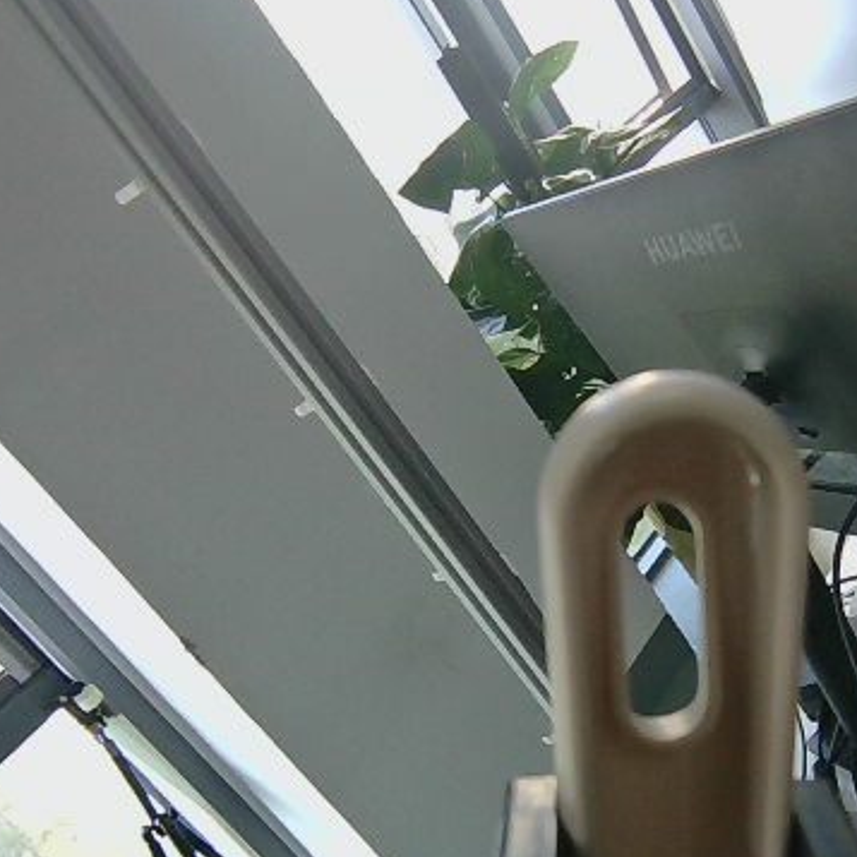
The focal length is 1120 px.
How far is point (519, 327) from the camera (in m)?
2.39
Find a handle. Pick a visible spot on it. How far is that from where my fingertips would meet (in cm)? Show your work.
Where the fingertips would meet: at (675, 828), depth ~ 15.9 cm
Handle: at (675, 800), depth ~ 13.7 cm
Forward = object depth - fingertip depth = 13.7 - 15.9 = -2.2 cm
Right of the fingertips ~ -0.2 cm
Down from the fingertips ~ -0.9 cm
Total distance = sqrt(forward**2 + right**2 + down**2) = sqrt((-2.2)**2 + (-0.2)**2 + (-0.9)**2) = 2.4 cm
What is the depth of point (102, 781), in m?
1.95
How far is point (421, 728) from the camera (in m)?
2.02
